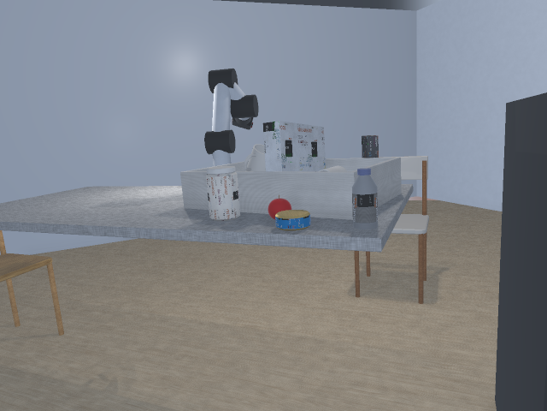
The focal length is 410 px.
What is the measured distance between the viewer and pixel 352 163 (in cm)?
141.0

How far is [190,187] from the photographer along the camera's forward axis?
1.319 meters

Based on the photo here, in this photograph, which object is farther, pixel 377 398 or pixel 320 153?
pixel 377 398

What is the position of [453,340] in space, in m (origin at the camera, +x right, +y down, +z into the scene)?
(0.893, 0.668, 2.025)

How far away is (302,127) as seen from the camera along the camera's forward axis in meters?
1.304

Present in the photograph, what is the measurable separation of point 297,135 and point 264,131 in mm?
113

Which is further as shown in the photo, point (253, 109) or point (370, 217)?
point (253, 109)

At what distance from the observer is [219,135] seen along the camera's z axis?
63.15 inches

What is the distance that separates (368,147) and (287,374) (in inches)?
42.74

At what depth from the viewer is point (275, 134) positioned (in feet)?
3.932

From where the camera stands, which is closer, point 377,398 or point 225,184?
point 225,184

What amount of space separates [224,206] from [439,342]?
4.848 ft

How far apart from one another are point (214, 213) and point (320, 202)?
0.956 feet

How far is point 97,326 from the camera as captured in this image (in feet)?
7.988

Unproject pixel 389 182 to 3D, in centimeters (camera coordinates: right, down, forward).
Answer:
(35.2, -6.9, 124.0)

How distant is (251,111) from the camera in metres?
1.678

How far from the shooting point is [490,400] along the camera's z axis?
1583mm
